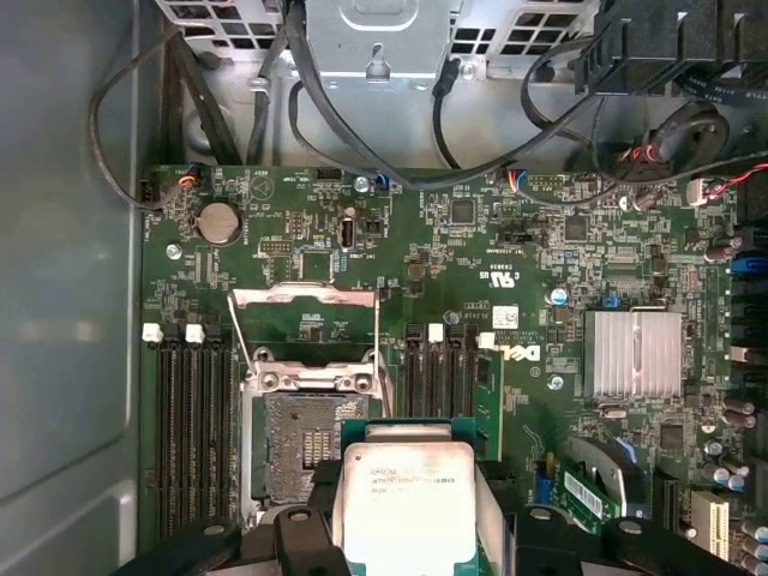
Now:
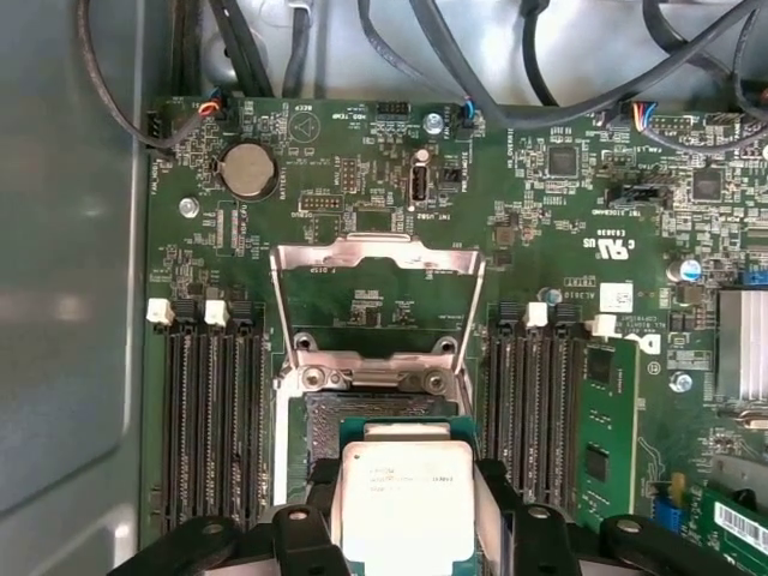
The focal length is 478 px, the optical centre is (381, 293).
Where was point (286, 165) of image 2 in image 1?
[248, 217]
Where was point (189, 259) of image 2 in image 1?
[174, 291]
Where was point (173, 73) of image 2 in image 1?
[161, 143]
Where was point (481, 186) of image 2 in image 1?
[399, 232]
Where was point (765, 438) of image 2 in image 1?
[621, 425]
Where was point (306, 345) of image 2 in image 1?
[265, 356]
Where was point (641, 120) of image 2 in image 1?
[514, 184]
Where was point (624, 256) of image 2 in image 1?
[511, 284]
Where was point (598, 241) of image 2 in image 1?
[490, 274]
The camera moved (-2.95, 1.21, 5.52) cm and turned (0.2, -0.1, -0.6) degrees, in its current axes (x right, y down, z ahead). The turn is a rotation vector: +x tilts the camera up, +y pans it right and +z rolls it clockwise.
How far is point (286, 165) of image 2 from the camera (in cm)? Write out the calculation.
Same point in image 1: (248, 217)
Lens distortion: small
With the camera's turn undone = (248, 217) rotated by (-0.2, 0.1, 0.6) degrees = (250, 217)
Shift in y = 217 - 165 = 52 px
Pixels from centre = 217 - 293 = -76 px
Depth = (focal length * move down - pixels from centre * move ahead) / shift = (478 * 1.21 - (-76) * 5.52) / 52 = (578.38 - (-419.52)) / 52 = 997.9 / 52 = 19.2 cm
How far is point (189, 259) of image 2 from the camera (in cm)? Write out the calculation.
Same point in image 1: (174, 291)
Lens distortion: small
With the camera's turn undone = (174, 291) rotated by (-0.2, 0.1, 0.6) degrees = (175, 291)
Shift in y = 291 - 259 = 32 px
Pixels from centre = 291 - 293 = -2 px
Depth = (focal length * move down - pixels from centre * move ahead) / shift = (478 * 1.21 - (-2) * 5.52) / 32 = (578.38 - (-11.04)) / 32 = 589.42 / 32 = 18.4 cm
